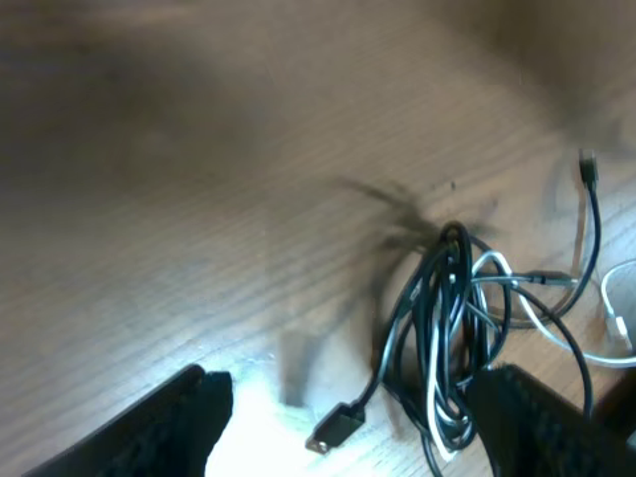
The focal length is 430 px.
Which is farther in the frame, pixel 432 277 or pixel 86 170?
pixel 432 277

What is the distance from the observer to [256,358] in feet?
0.793

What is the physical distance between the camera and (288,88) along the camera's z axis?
0.831ft

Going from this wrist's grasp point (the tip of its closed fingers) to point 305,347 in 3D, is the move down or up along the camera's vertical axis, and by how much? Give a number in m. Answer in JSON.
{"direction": "down", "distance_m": 0.030}

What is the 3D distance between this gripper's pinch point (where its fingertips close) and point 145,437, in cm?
4.3

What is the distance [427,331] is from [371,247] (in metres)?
0.065

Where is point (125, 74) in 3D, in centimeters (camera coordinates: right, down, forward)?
(-9.7, -8.3, 22.6)

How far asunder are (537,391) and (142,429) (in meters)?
0.068

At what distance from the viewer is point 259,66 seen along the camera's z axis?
248mm

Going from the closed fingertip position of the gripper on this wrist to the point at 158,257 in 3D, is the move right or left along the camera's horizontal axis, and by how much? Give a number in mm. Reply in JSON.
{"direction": "left", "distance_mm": 88}

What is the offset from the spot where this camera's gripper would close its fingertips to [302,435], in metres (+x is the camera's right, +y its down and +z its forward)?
(-0.015, 0.080, 0.153)

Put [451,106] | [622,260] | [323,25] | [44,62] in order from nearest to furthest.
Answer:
[44,62] < [323,25] < [451,106] < [622,260]

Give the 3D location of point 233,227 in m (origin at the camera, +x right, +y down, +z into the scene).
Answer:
(-0.045, -0.006, 0.241)

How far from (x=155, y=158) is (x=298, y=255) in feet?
0.300

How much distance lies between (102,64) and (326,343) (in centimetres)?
19.0

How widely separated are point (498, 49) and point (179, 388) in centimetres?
32.3

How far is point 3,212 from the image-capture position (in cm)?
20.7

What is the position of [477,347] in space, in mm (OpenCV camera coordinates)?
(105, 72, 274)

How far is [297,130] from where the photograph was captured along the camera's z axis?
0.254 metres

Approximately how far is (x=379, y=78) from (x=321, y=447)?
229 mm

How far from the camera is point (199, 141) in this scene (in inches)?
9.30

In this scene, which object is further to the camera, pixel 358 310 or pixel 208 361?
pixel 358 310

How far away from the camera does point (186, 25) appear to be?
0.236 metres

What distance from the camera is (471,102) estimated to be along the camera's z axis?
0.297 metres

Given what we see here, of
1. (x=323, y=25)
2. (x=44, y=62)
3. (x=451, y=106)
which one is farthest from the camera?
(x=451, y=106)

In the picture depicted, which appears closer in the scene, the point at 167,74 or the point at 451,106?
the point at 167,74

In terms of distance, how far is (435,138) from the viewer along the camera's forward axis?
0.286m
